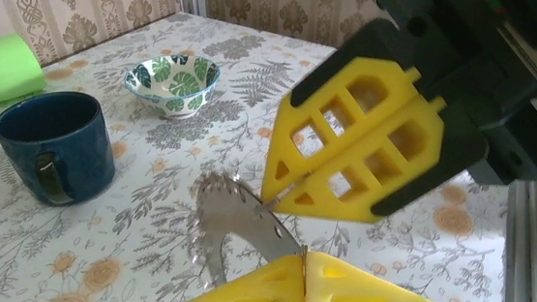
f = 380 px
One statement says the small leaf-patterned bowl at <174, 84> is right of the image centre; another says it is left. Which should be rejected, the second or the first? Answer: the first
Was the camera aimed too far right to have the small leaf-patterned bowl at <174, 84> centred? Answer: yes
